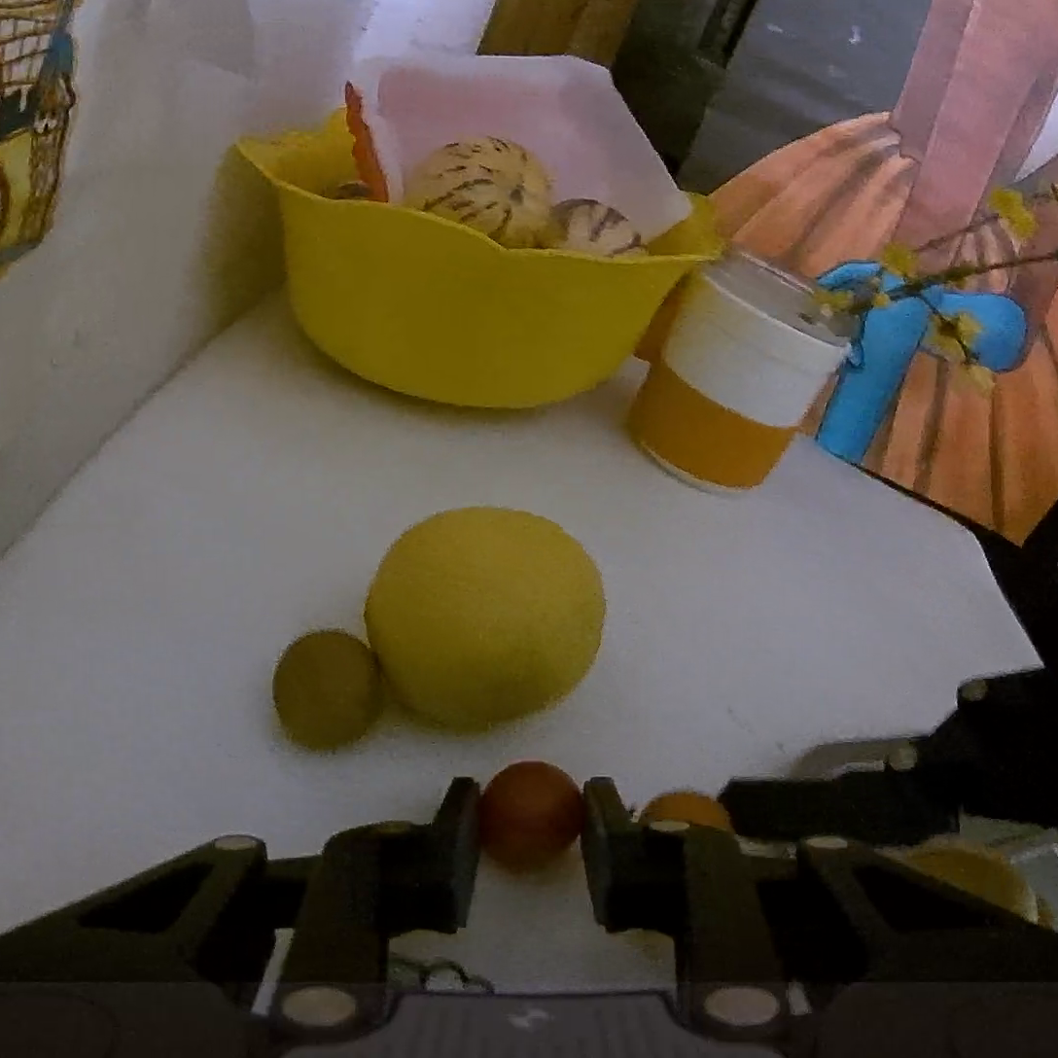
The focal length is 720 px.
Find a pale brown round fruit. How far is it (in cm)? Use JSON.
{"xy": [327, 687], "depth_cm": 15.6}
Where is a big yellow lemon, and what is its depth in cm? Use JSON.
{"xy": [483, 603], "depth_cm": 15.9}
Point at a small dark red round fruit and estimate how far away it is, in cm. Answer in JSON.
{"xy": [532, 805], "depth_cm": 14.8}
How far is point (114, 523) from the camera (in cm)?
19.2
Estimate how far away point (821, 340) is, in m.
0.272
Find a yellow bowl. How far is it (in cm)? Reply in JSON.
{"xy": [407, 296], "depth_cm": 23.2}
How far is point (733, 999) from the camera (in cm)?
6.1
